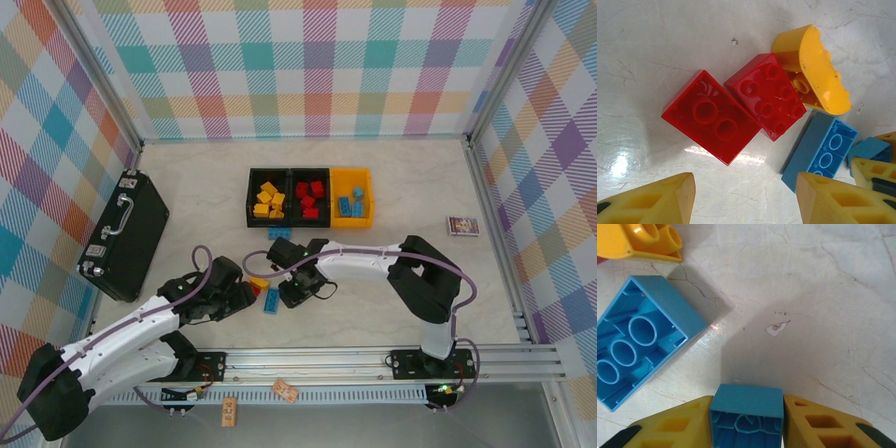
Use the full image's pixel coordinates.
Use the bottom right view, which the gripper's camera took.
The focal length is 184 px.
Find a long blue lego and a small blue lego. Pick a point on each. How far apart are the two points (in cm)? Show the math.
Long blue lego: at (639, 359), depth ≈ 8.3 cm
Small blue lego: at (746, 413), depth ≈ 7.7 cm
Offset across the image ≈ 5.3 cm
Depth offset = 8.3 - 7.7 = 0.6 cm
Straight-line distance = √(offset across the image² + depth offset²) = √(5.3² + 0.6²) = 5.3 cm
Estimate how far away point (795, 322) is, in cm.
8.4
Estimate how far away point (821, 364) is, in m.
0.088
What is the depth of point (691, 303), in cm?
9.1
